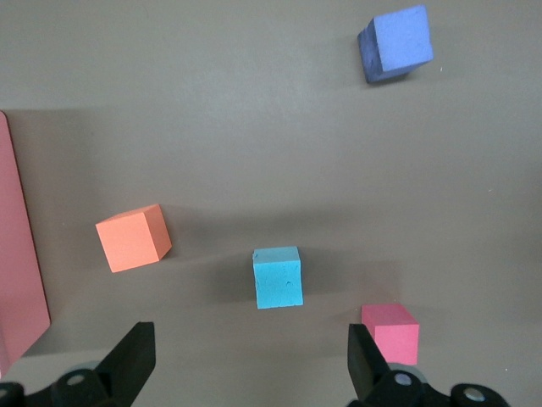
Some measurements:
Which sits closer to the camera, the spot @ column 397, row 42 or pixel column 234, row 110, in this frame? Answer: The spot @ column 397, row 42.
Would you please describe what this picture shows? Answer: Four blocks in blue, orange, light blue and pink sit on a plain grey surface, with a large pink object at the left edge and two black gripper fingers at the bottom.
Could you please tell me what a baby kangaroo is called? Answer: A baby kangaroo is called a joey.
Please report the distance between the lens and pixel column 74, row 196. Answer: 17.1 in.
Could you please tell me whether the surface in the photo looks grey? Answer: Yes, the surface looks grey.
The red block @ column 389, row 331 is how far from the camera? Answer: 16.7 in.
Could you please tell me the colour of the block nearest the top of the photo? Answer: Blue
